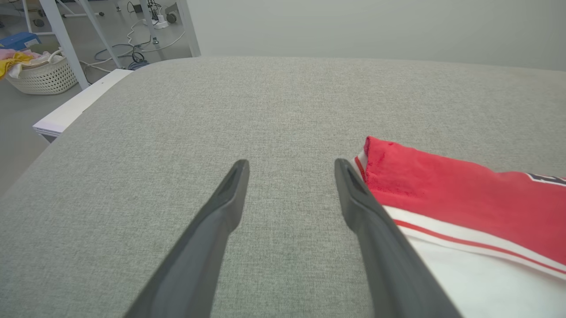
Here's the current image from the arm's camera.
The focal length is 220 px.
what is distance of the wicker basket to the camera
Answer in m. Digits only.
0.855
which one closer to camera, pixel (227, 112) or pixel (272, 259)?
pixel (272, 259)
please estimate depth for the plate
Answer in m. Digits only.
No plate visible.
